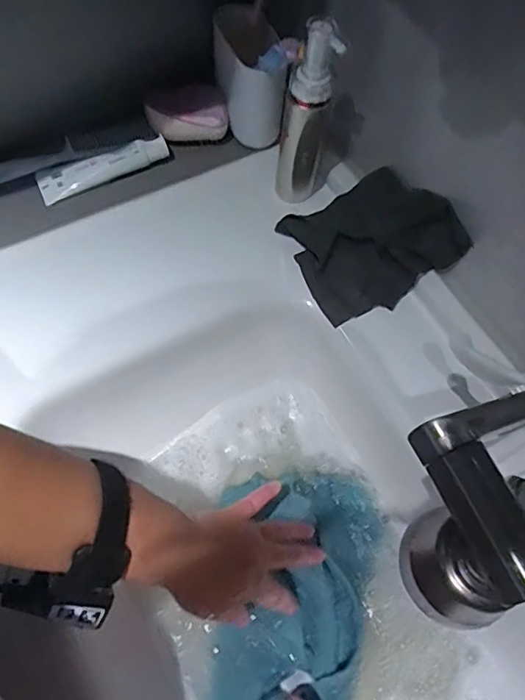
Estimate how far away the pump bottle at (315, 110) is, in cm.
50.1
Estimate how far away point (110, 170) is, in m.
0.551
